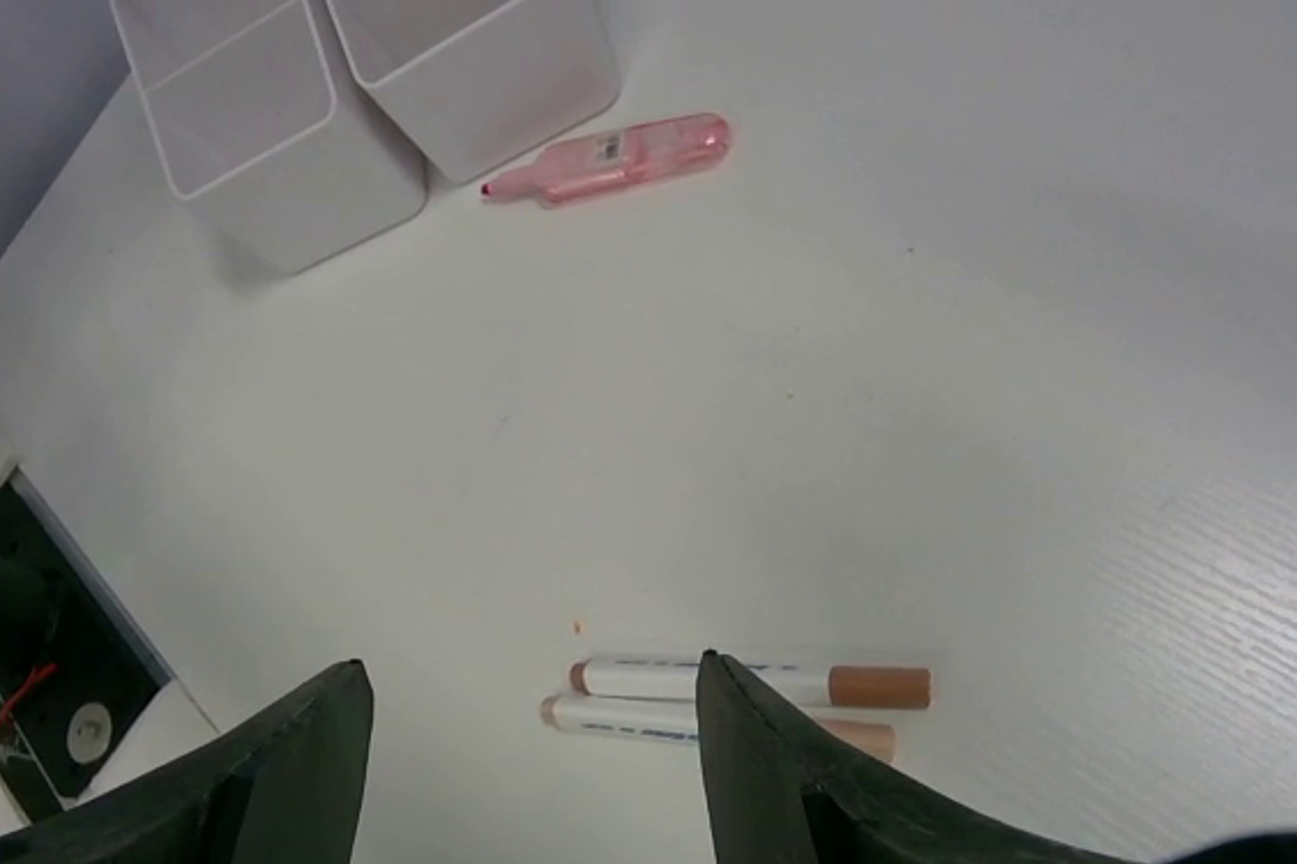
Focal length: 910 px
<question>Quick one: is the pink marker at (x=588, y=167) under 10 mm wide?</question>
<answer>No.</answer>
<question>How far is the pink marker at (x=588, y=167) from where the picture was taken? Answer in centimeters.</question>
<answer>38.8 cm.</answer>
